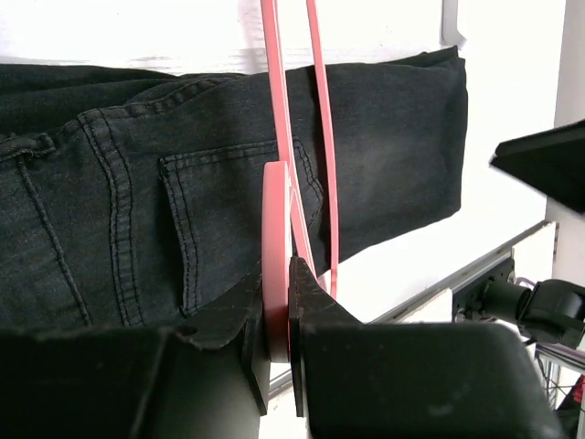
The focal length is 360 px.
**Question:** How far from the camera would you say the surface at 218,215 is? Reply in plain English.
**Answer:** It's about 23.0 centimetres away.

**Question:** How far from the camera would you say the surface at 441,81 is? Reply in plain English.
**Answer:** It's about 37.0 centimetres away.

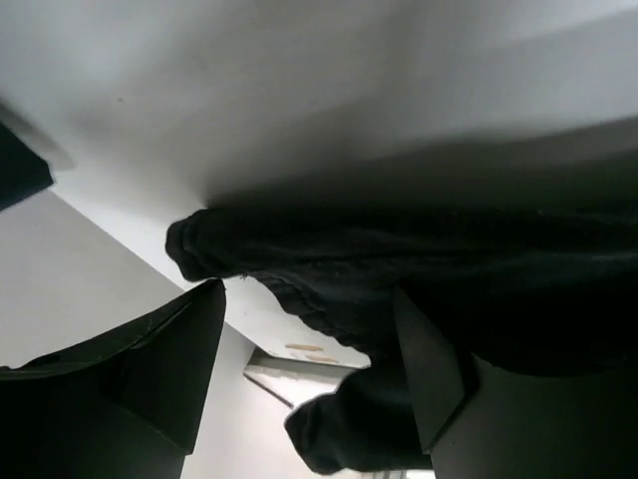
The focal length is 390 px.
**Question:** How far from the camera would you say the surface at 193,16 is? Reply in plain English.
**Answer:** It's about 8.3 centimetres away.

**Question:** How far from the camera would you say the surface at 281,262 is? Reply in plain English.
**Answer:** It's about 13.3 centimetres away.

